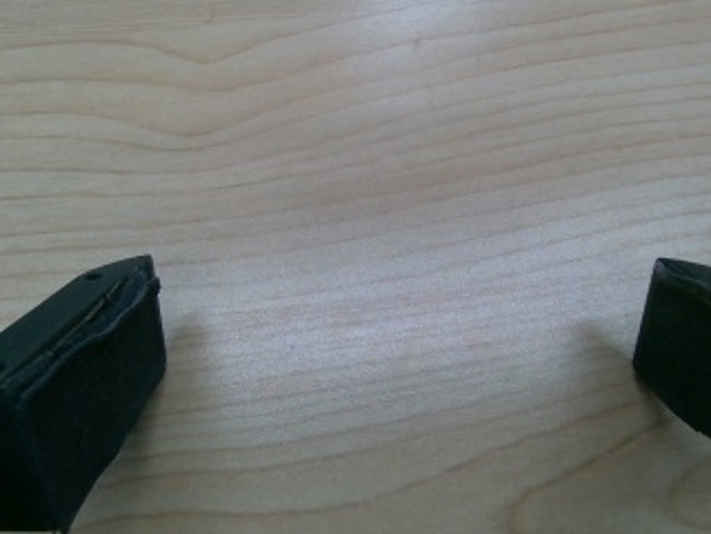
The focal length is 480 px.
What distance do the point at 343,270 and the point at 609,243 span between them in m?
0.065

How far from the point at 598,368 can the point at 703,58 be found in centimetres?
10.2

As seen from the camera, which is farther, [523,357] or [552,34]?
[552,34]

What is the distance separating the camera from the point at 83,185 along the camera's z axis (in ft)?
0.404

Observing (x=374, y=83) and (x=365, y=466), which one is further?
(x=374, y=83)

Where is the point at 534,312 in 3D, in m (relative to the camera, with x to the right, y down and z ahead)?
(0.040, 0.010, 0.110)

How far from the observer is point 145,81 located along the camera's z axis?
0.137 meters

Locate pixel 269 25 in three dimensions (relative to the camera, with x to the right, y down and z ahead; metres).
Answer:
(-0.026, -0.073, 0.146)

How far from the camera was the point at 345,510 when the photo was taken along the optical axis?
93 mm

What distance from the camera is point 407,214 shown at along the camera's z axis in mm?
120

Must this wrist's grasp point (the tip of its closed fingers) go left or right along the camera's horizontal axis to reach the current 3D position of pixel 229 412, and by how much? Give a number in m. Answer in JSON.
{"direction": "left", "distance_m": 0.034}

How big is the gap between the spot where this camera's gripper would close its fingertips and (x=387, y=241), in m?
0.014

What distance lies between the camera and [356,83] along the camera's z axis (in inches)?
5.40

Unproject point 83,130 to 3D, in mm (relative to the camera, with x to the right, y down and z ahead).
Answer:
(-74, -37, 130)

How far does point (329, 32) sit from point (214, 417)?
0.374 feet

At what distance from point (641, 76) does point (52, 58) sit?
0.564 feet

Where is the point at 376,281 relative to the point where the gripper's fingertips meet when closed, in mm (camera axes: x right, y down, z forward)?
(-3, -4, -1)

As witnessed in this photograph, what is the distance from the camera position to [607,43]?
143 millimetres

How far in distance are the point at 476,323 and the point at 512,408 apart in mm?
19

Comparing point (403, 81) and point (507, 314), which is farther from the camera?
point (403, 81)

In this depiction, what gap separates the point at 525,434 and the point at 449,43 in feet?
0.361

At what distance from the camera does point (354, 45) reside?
143 millimetres

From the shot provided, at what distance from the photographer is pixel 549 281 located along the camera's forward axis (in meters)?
0.113

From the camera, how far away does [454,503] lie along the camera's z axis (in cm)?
9.3

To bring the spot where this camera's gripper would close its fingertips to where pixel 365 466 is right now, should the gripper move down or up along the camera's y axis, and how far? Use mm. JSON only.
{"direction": "down", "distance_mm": 32}
